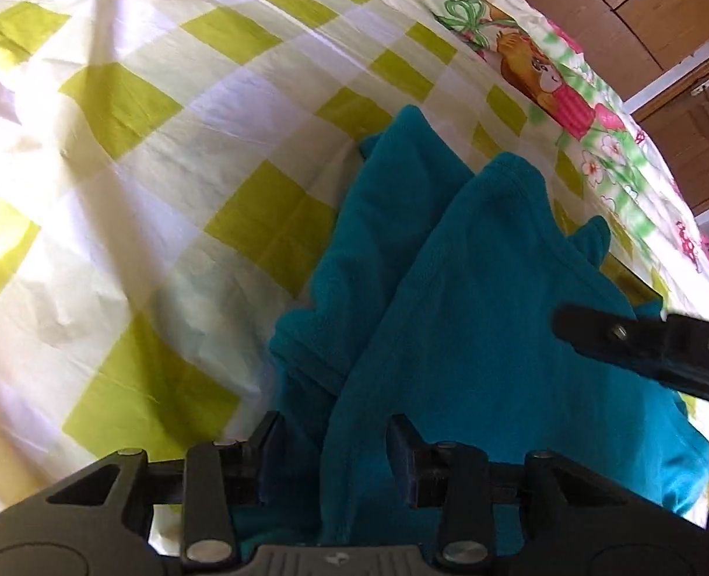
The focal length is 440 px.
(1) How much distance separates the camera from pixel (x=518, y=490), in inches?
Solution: approximately 3.5 in
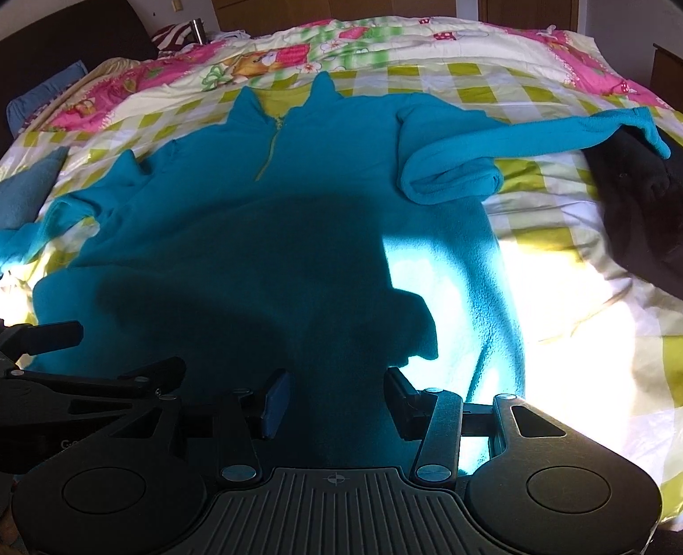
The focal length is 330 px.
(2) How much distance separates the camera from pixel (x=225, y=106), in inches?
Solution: approximately 21.3 in
